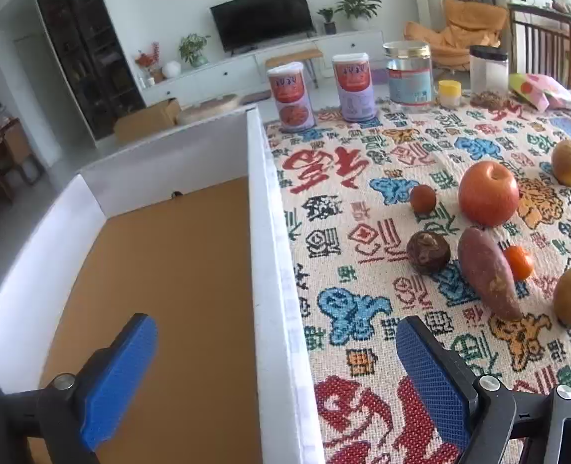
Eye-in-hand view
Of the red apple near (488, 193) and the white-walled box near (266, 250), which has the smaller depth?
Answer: white-walled box
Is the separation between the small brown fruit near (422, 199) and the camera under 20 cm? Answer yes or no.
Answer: no
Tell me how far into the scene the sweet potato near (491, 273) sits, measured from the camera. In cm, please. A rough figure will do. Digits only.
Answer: 20
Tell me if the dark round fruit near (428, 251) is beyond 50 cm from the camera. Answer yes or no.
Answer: no
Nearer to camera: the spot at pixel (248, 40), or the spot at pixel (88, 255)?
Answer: spot at pixel (88, 255)
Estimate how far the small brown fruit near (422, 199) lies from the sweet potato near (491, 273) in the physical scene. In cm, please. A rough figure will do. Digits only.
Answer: 12
